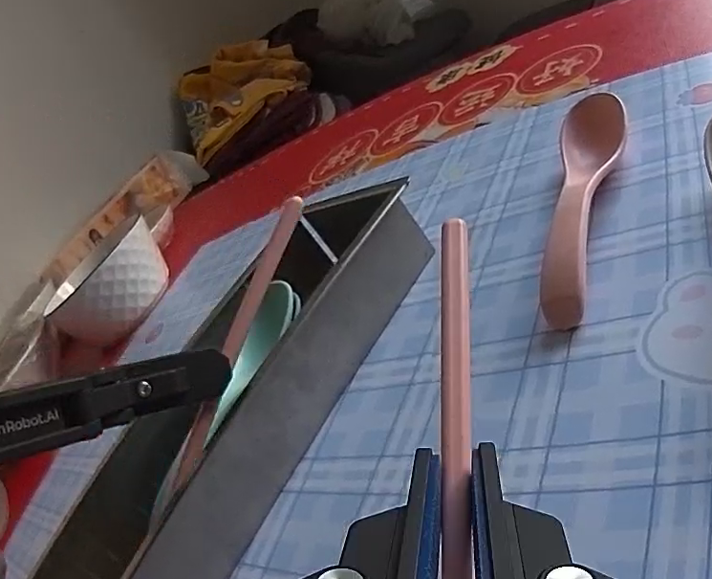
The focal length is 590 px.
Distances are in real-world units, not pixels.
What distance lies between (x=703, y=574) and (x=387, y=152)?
41.6 cm

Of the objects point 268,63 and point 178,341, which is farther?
point 268,63

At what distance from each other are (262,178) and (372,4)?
0.60 m

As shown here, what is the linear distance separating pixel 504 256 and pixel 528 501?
129 mm

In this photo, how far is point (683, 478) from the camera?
0.13 m

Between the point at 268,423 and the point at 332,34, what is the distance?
106.7 cm

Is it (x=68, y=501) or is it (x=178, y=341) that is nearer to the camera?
(x=68, y=501)

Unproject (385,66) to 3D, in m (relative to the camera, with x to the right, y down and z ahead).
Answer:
(0.045, -0.413, 1.043)

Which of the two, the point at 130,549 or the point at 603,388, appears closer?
the point at 603,388

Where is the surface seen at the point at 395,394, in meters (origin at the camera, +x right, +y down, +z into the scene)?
(0.015, 0.042, 0.233)

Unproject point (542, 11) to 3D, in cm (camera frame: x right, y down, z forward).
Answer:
(37.0, -59.3, 110.5)

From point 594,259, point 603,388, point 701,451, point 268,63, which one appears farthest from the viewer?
point 268,63

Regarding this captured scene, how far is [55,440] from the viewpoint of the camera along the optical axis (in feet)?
0.49

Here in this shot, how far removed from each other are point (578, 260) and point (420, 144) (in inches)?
10.36

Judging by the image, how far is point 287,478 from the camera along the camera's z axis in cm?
23.3

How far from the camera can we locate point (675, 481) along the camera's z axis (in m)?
0.13

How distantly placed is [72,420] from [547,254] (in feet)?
0.56

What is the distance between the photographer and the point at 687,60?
0.982ft

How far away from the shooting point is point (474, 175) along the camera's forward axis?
1.125 ft

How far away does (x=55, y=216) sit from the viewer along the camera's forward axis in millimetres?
910

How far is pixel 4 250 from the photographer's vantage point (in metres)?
0.83

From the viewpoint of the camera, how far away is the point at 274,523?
0.22m

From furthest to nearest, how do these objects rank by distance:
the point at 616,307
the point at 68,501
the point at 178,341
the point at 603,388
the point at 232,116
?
the point at 232,116, the point at 178,341, the point at 68,501, the point at 616,307, the point at 603,388
